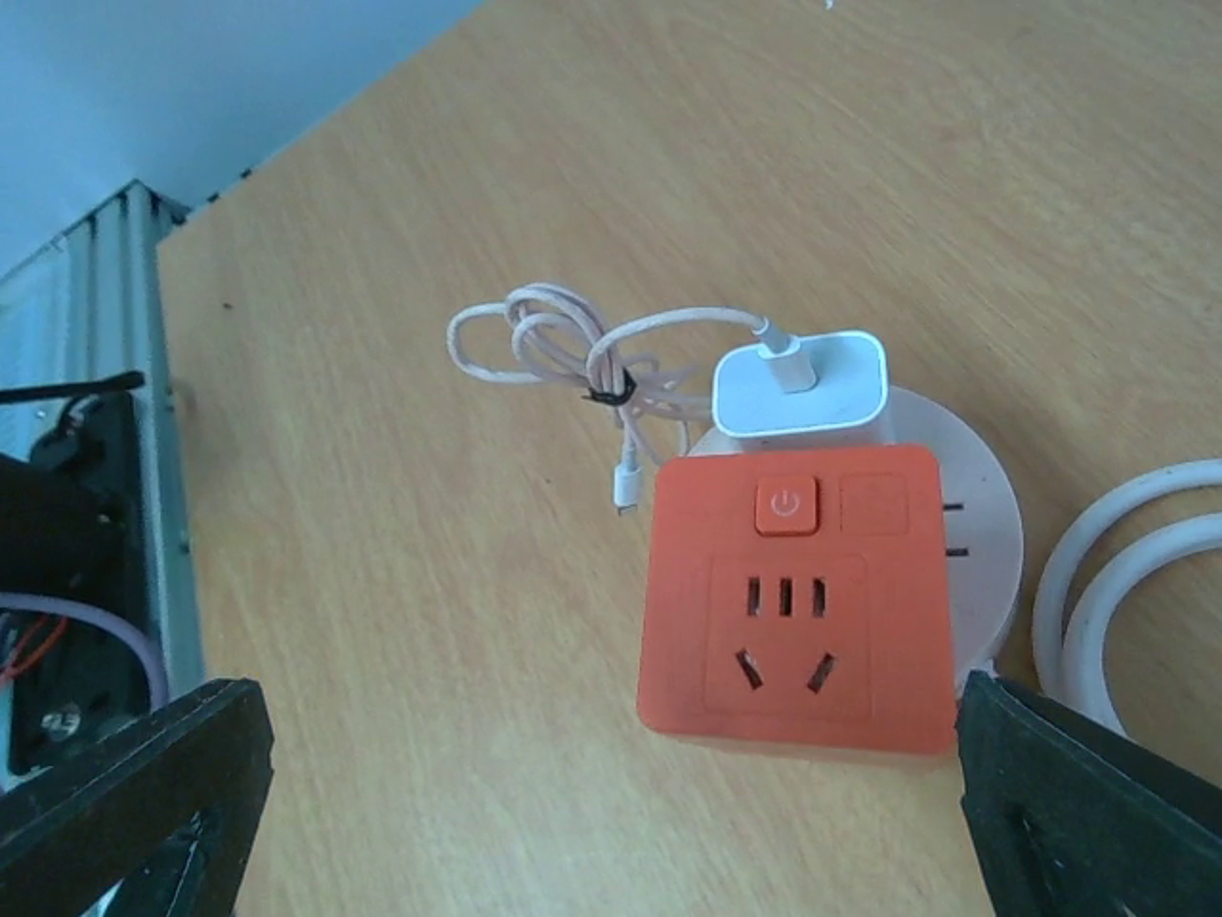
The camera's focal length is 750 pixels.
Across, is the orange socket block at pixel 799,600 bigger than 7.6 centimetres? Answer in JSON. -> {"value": false}
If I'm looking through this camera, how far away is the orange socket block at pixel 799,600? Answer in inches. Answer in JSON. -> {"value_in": 5.8}
